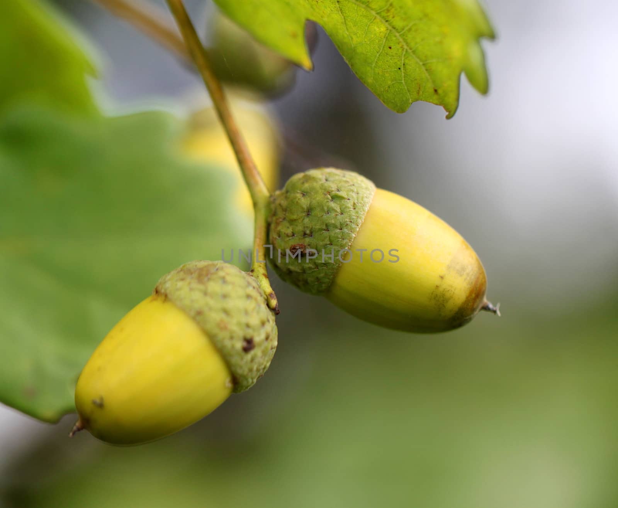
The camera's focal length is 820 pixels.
Could you estimate how far the green acorn cap located at column 226, row 314 is from the camera (inches)? No need to be exact. Format: JSON
=> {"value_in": 3}
Depth estimate for the acorn located at column 374, row 253, please. Give it in inches. No need to be exact. Format: JSON
=> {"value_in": 4}
distance from the surface at column 396, row 300 to the surface at column 440, row 75 (inches)? No need to be exact. Format: JSON
=> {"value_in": 1}
So how far away from us is the surface at column 320, row 180 in this picture (inches)? No need to be exact. Format: JSON
=> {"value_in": 4}
Determine whether the surface at column 440, row 75 is located at a distance greater than 6 in from the camera. Format: JSON
=> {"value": false}
Please tell me the depth of the surface at column 387, row 237 as seen from the camera. Give it in inches. No need to be exact. Format: JSON
=> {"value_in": 4}
